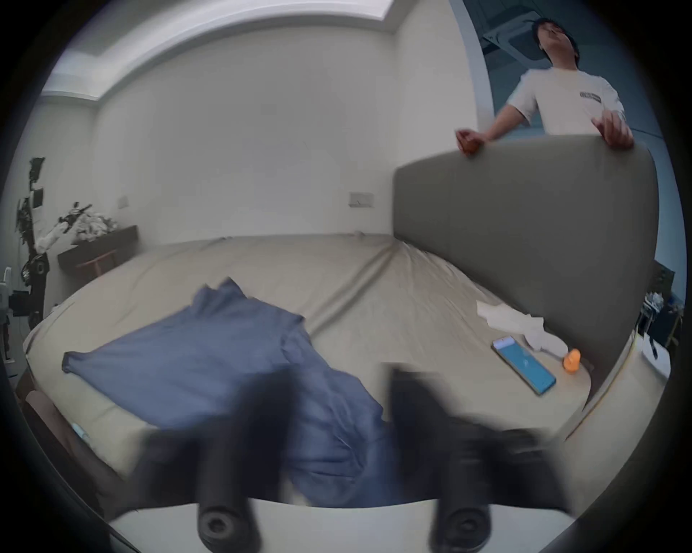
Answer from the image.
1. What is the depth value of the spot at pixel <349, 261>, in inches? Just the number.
33.5
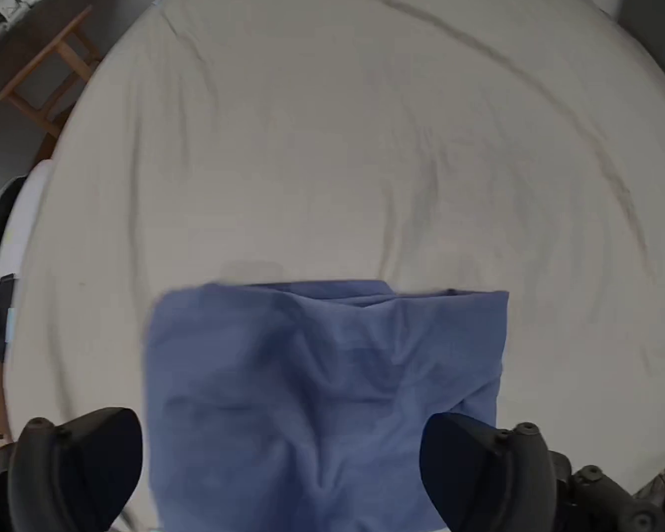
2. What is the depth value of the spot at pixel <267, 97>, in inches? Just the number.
10.1
